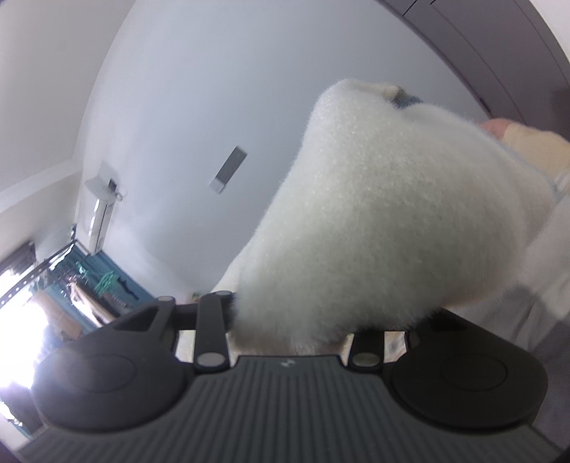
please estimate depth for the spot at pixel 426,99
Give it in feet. About 4.7 feet
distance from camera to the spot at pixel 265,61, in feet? About 4.8 feet
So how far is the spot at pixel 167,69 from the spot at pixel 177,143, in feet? About 1.9 feet
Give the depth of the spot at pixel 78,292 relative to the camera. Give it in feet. About 4.9 feet
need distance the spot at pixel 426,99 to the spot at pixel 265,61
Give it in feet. About 3.6 feet
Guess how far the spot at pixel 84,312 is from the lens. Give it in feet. About 5.0 feet
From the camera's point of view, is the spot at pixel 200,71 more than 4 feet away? Yep
